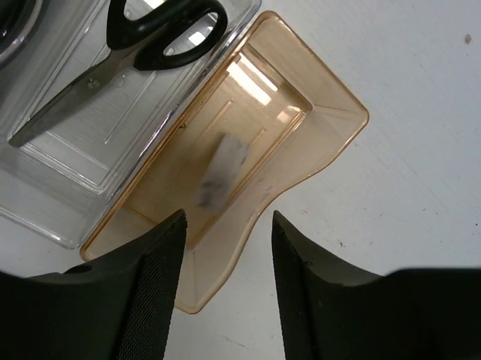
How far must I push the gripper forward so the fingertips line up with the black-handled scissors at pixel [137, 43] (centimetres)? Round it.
Approximately 8 cm.
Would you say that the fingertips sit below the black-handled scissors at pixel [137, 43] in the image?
Yep.
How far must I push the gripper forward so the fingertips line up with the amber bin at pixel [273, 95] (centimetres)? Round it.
Approximately 10 cm.
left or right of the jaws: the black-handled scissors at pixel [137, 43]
Left.
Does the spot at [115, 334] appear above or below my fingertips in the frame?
Below.
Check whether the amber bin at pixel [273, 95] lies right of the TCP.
Yep.
